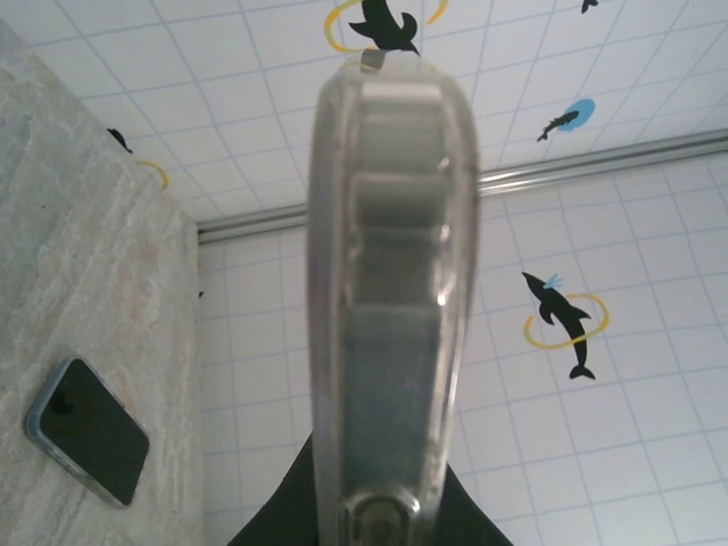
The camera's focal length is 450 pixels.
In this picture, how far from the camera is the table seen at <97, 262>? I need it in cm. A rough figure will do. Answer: 45 cm
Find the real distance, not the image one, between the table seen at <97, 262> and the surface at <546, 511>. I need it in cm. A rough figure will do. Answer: 65 cm
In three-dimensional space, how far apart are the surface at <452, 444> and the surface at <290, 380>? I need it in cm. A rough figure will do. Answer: 26 cm
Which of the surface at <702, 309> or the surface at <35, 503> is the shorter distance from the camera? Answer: the surface at <35, 503>
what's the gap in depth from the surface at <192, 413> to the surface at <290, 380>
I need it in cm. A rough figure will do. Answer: 10 cm
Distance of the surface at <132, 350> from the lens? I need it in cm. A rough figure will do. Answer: 48 cm
